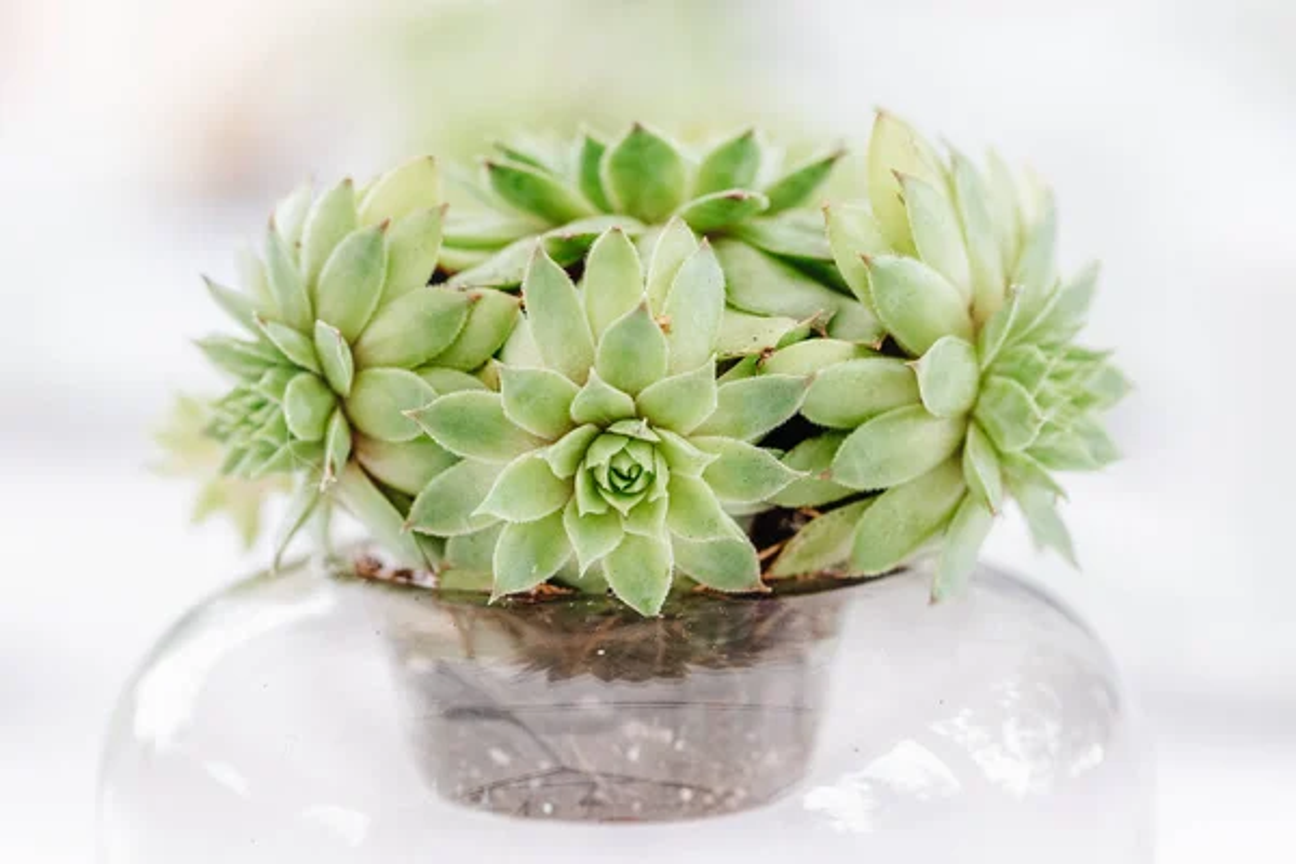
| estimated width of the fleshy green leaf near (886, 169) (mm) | 11 |
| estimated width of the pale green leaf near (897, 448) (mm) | 10 |
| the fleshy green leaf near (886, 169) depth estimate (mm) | 353 |
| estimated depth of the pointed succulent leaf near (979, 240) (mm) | 353 |
